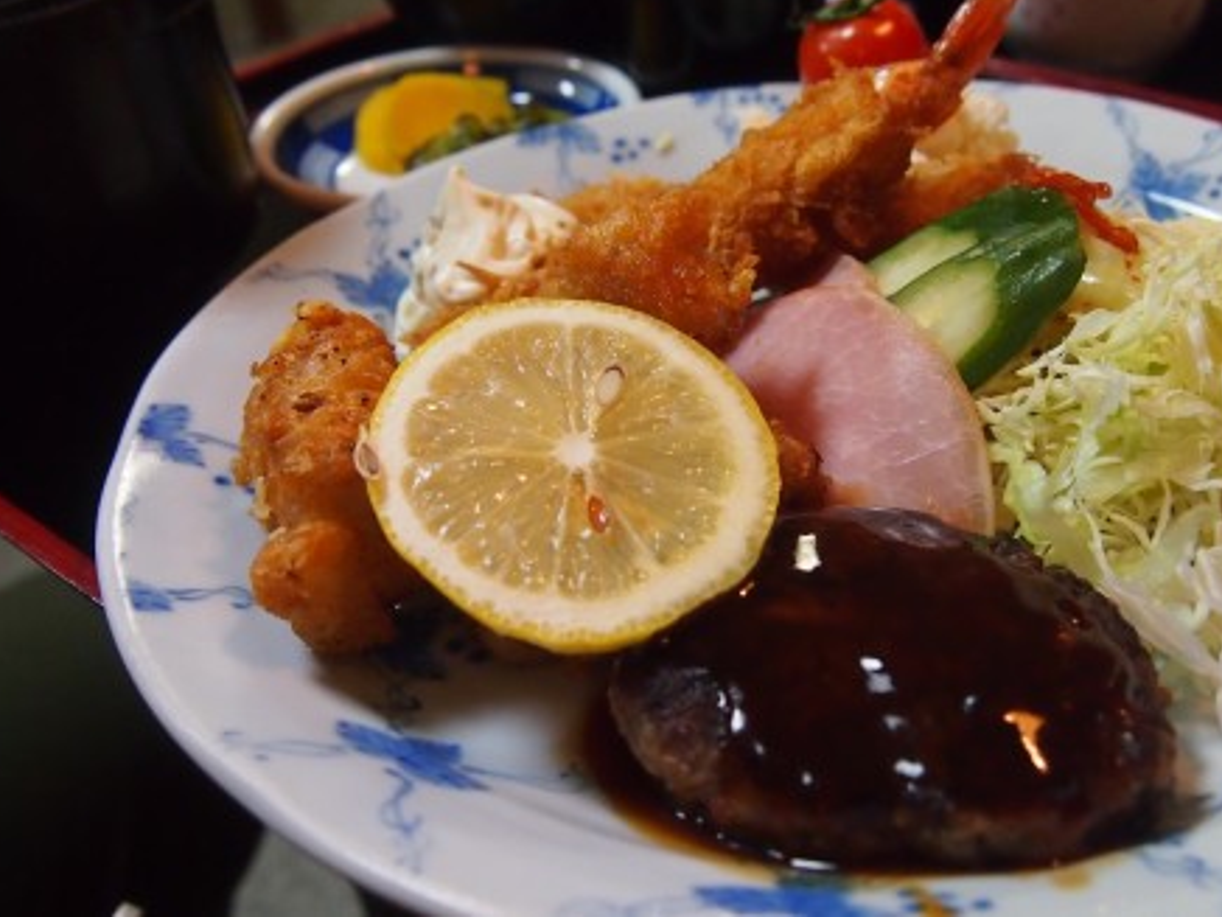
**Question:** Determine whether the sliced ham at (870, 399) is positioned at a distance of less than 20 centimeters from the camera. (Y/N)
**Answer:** N

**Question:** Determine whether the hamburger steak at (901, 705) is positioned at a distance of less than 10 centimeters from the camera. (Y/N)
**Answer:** N

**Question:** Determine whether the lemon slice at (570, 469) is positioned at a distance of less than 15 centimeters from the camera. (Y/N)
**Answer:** N

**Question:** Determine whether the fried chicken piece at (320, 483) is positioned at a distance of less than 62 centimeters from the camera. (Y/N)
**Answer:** Y

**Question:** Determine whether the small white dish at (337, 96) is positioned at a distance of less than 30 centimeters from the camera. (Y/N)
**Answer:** N

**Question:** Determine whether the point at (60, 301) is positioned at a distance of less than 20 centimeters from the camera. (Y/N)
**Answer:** N

